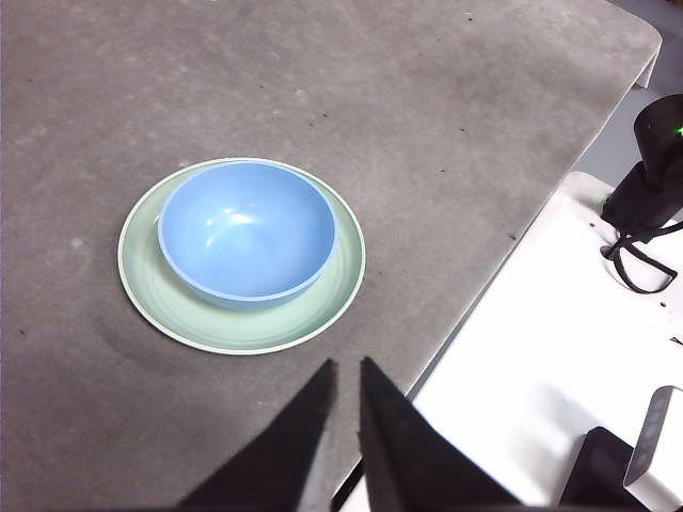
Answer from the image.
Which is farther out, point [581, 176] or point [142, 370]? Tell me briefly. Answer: Point [581, 176], I'd say.
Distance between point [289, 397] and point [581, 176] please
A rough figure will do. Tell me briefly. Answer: Best guess: 42 centimetres.
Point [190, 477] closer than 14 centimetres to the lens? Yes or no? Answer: No.
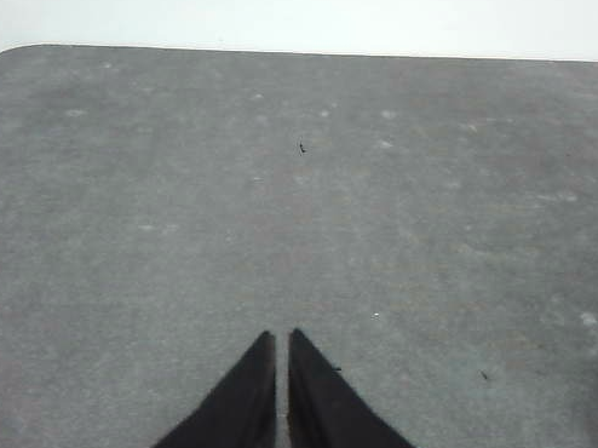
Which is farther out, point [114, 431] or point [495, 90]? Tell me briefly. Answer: Point [495, 90], I'd say.
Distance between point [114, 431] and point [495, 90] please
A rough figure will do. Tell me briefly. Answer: Best guess: 56 centimetres.
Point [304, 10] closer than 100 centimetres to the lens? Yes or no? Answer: Yes.
